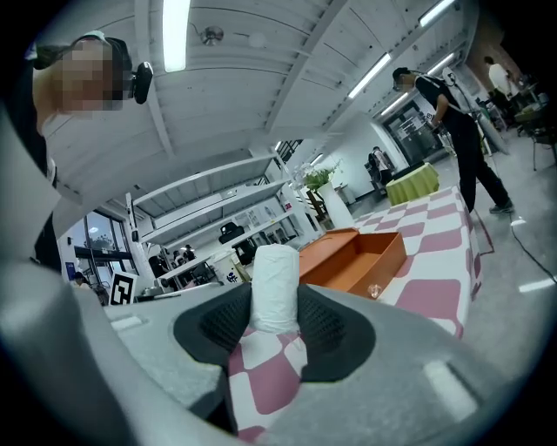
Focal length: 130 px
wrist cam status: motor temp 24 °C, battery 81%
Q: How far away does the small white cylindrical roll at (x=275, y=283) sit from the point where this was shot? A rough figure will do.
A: About 0.1 m.
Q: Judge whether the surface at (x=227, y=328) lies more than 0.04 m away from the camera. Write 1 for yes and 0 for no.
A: 1
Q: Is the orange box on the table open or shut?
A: The orange box is open.
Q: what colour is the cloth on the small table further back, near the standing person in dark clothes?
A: Yellow-green
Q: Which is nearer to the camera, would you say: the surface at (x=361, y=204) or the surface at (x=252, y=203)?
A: The surface at (x=252, y=203).
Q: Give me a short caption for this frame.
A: A gripper holds a white roll above a checkered tablecloth in a busy workshop.
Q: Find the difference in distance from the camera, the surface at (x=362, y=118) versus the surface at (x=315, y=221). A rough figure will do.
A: About 1.3 m.
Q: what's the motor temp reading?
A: 24 °C
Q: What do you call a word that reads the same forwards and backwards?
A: A palindrome
